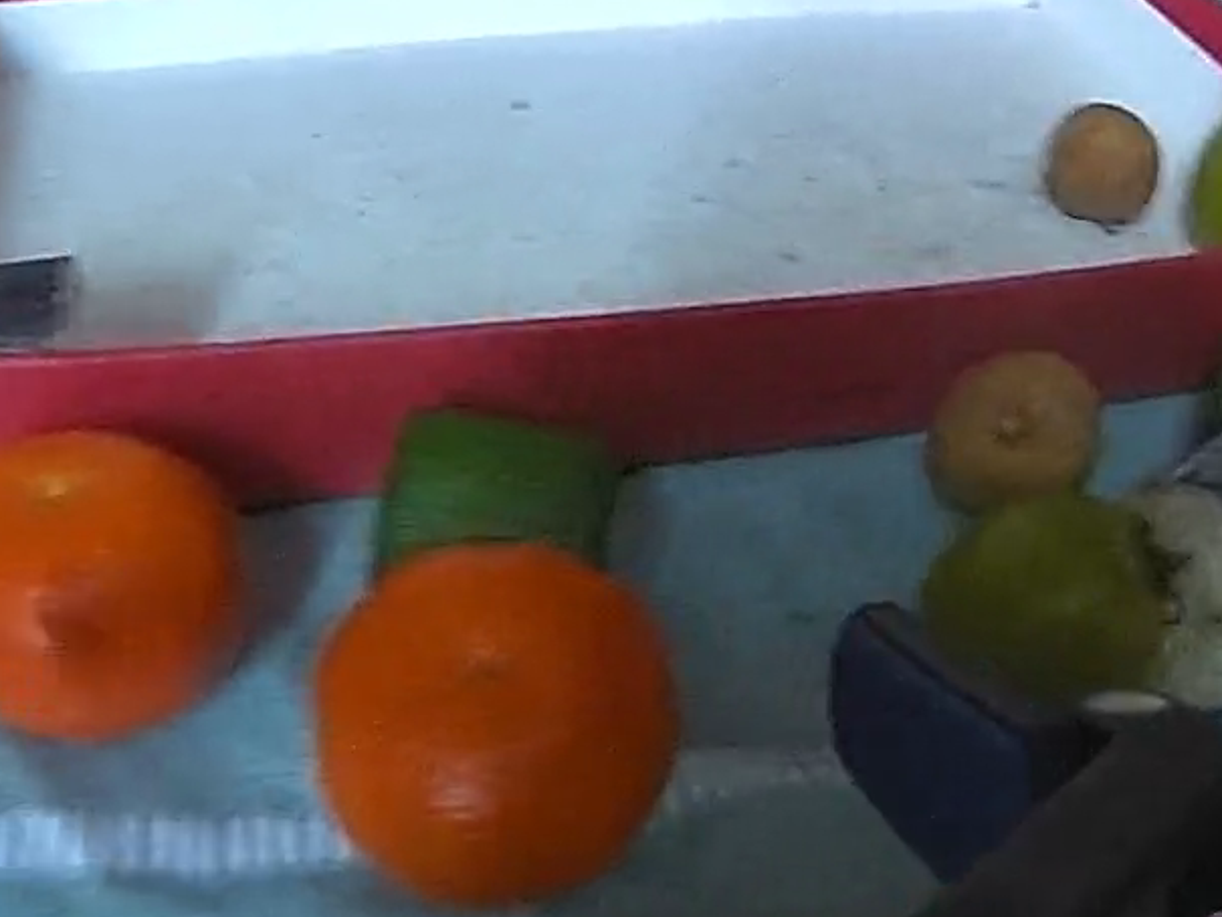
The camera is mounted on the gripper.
To set a cup down right next to the red-rimmed box at pixel (350, 174), which side of the image should it go on, left or right? left
Viewing this photo on a small screen that starts at the top and scrolls down, which of the orange at pixel (497, 722) or the small brown fruit at pixel (1103, 174) comes into view first? the small brown fruit
Would nudging the orange at pixel (497, 722) leftward in the camera's view give it more room from the small brown fruit at pixel (1103, 174)? yes
Counting items across the picture from one side, which side, right or left, should you count from for the orange at pixel (497, 722) to be counted before the small brown fruit at pixel (1103, 174)? left
